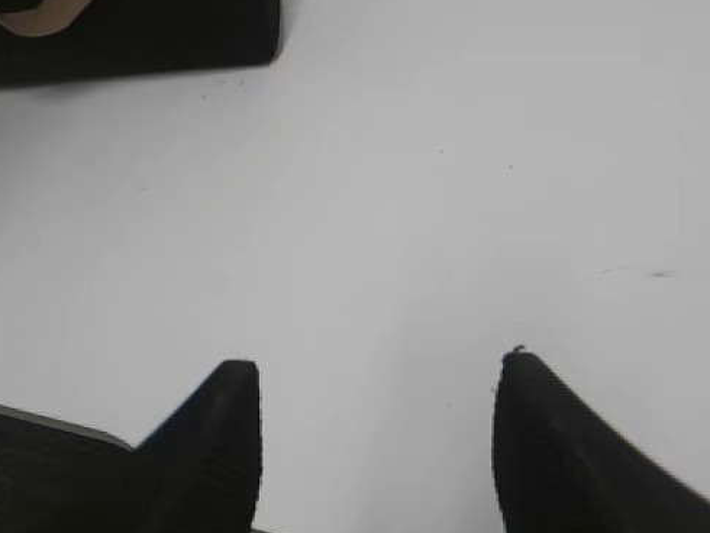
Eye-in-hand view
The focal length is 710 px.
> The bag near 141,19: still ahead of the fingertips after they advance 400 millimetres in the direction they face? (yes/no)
No
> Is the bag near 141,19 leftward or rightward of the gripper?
Left
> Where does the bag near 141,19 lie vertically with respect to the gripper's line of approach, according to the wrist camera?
38 millimetres up
